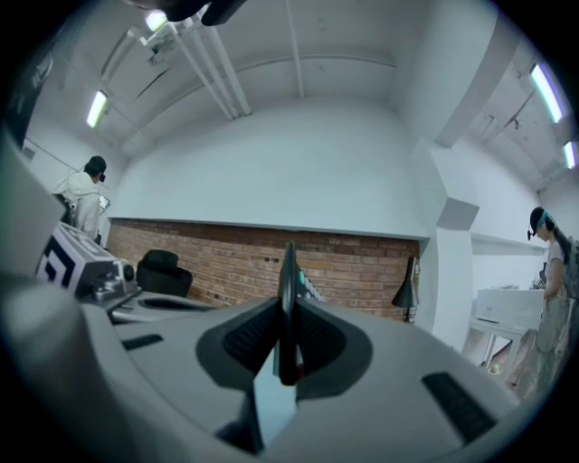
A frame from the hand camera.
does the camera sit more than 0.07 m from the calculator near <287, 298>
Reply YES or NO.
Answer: YES
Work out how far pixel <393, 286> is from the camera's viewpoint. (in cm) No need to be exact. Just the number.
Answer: 75
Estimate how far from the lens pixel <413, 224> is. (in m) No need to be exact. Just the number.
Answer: 0.70
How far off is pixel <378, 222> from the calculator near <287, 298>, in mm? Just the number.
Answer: 851
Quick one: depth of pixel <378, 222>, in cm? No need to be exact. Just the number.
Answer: 75
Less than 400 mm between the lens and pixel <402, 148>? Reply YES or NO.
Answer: NO
